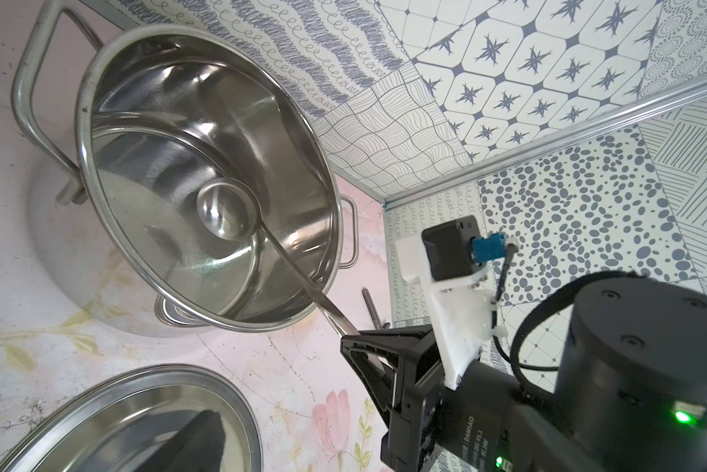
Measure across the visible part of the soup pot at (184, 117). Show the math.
True size: about 29.4 cm
Edge pixels: (147, 335), (215, 37)
Size in the image = sqrt((215 - 147)^2 + (335 - 37)^2) = 306 px
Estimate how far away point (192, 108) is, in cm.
36.0
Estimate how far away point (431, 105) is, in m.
0.60
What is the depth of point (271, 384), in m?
0.45
